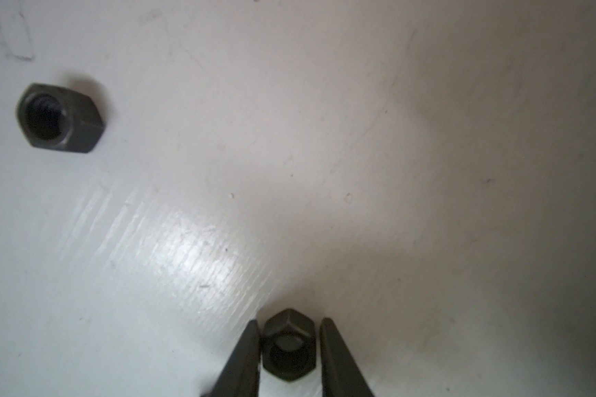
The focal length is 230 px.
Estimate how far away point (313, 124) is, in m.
0.087
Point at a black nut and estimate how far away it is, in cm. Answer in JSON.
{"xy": [50, 113], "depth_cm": 8.3}
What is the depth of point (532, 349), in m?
0.096
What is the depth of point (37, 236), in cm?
9.2
